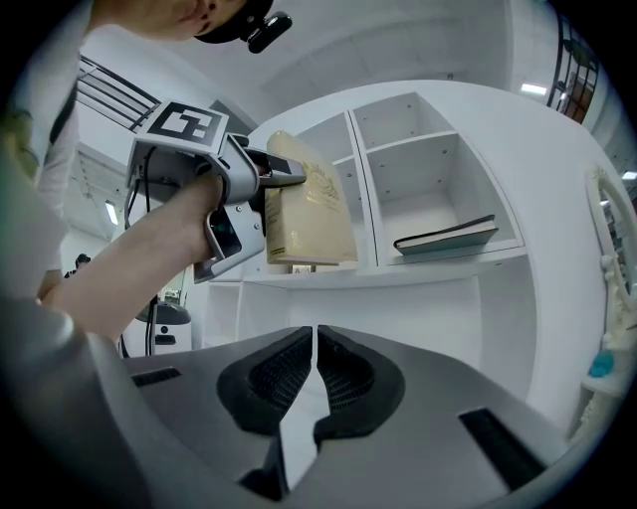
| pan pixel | No pan visible |
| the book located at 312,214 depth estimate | 21 cm |
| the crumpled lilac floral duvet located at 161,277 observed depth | Can't see any crumpled lilac floral duvet |
